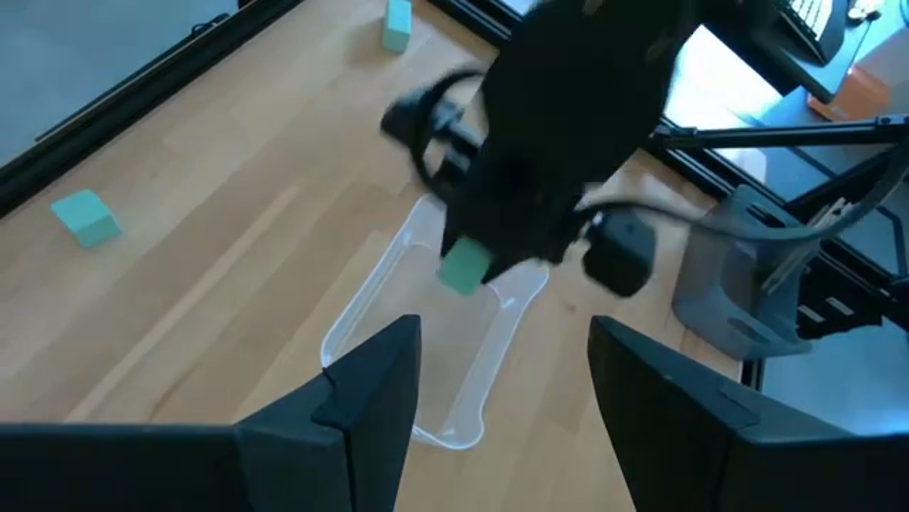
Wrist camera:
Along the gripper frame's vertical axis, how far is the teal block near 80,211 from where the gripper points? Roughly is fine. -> Down 3 cm
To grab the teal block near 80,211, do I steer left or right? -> Left
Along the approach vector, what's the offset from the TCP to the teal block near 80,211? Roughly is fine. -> 25 cm
